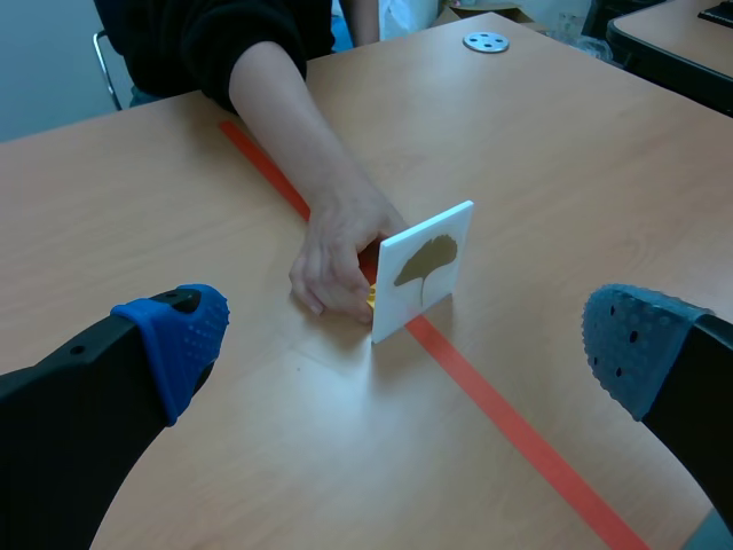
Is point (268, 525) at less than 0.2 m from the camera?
no
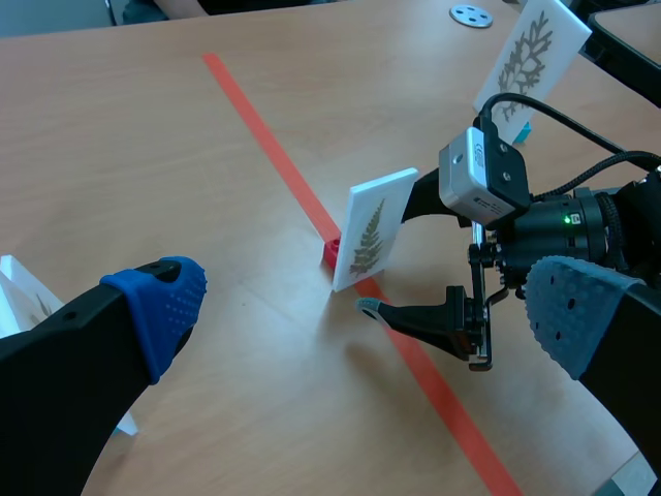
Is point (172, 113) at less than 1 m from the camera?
yes
